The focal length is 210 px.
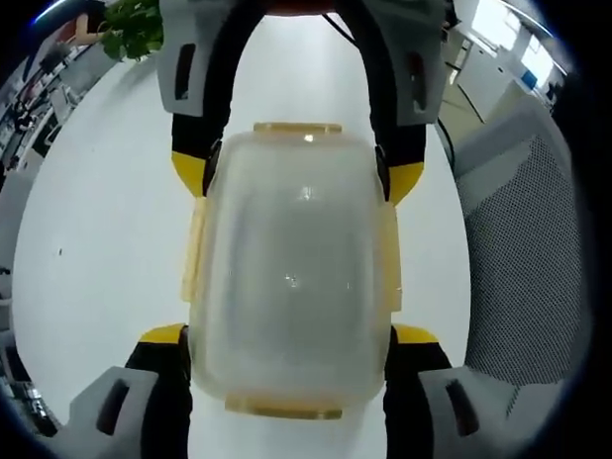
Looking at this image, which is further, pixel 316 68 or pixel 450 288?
pixel 316 68

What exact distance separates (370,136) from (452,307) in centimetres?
20.7

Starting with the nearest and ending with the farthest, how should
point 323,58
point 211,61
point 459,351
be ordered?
point 211,61
point 459,351
point 323,58

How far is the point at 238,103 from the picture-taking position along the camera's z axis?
0.238 metres

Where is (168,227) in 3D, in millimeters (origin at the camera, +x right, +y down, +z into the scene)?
(-138, -2, 180)

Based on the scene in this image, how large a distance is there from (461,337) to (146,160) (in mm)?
429

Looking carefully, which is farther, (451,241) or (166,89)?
(451,241)

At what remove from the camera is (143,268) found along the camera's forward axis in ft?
0.541

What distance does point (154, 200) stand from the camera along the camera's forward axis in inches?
7.46

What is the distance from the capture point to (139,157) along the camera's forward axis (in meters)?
0.211

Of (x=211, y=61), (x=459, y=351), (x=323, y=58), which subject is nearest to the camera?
(x=211, y=61)

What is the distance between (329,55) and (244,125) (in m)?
0.244

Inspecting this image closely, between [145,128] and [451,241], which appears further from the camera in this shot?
[145,128]

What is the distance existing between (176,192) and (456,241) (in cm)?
30.3

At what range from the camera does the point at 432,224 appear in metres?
0.187

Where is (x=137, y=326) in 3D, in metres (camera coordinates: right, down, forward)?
(-0.171, 0.101, 0.145)

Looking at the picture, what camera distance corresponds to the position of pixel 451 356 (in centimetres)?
14.3

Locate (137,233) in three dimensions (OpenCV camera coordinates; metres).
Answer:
(-0.185, 0.005, 0.176)

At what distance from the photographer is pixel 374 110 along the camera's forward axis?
0.272ft

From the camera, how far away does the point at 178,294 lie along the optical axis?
0.524 feet

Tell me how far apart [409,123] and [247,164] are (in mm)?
120

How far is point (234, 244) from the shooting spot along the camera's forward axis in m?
0.139

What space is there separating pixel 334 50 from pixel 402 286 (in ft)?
1.404
